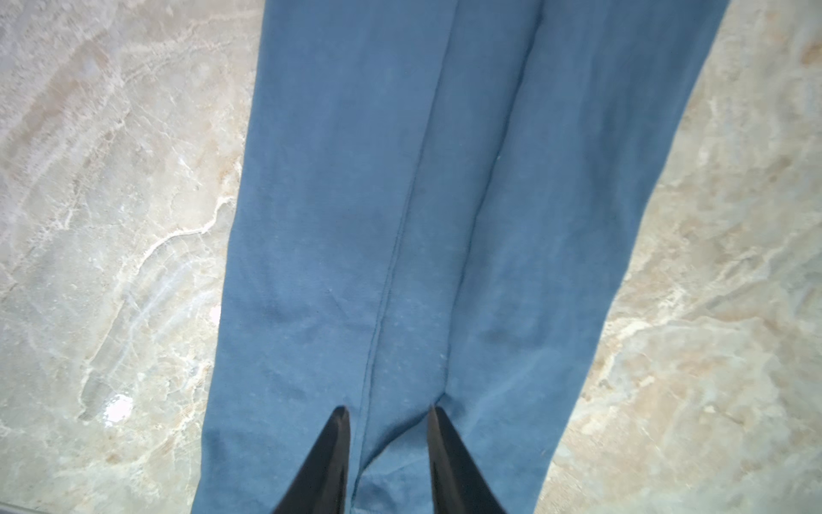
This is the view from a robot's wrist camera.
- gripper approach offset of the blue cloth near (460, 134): 12 cm.
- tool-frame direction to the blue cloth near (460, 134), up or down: Up.
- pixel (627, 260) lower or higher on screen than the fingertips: Higher.
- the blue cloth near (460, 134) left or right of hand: Right.
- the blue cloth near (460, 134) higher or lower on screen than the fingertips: Higher.
